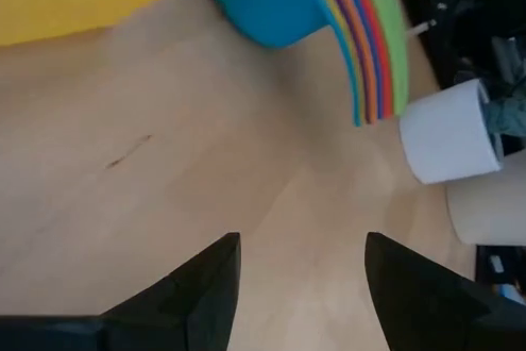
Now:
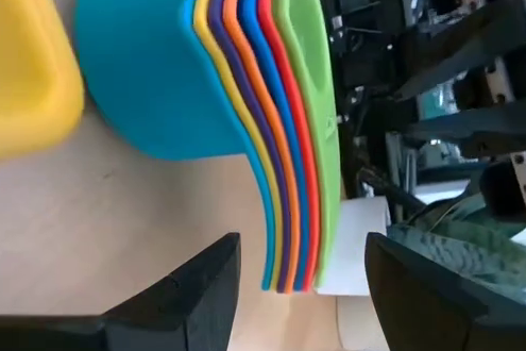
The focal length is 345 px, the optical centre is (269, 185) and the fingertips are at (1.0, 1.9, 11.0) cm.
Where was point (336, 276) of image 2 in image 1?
[436, 166]
